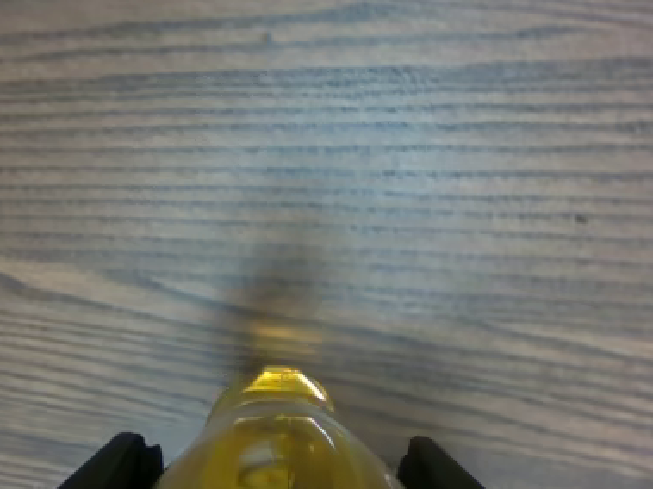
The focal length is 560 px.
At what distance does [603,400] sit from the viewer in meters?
0.235

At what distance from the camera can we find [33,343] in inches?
8.63

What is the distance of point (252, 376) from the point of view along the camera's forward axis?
22.5 cm

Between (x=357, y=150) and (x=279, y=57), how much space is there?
4.8cm

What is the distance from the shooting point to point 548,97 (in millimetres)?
234

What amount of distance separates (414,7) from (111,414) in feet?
0.674

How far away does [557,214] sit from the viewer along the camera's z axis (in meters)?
0.234

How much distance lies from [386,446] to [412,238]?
0.086 meters

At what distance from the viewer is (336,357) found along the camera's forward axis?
0.228 metres

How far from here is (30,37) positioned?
0.220 m

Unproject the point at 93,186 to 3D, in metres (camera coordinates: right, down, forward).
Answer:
(-0.095, -0.024, 0.221)

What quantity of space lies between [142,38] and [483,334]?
0.182 m

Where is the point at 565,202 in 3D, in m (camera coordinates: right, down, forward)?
(0.094, -0.016, 0.234)

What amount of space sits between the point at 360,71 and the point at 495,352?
0.410 feet

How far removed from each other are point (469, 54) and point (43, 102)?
173 millimetres

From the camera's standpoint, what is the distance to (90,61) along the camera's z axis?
8.72 inches

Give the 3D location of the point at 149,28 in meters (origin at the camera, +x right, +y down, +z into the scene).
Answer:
(-0.072, -0.087, 0.223)

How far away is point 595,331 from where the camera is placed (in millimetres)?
235
